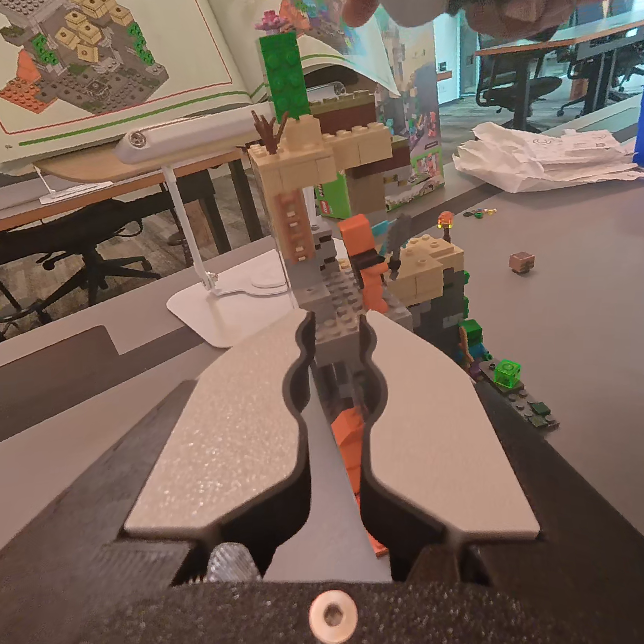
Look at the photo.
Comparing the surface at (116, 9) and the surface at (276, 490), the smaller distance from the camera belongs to the surface at (276, 490).
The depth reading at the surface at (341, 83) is 39 centimetres.
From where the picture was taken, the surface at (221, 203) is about 368 centimetres away.
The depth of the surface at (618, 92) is 390 centimetres.
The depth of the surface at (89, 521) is 6 centimetres.
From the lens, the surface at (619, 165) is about 55 centimetres away.
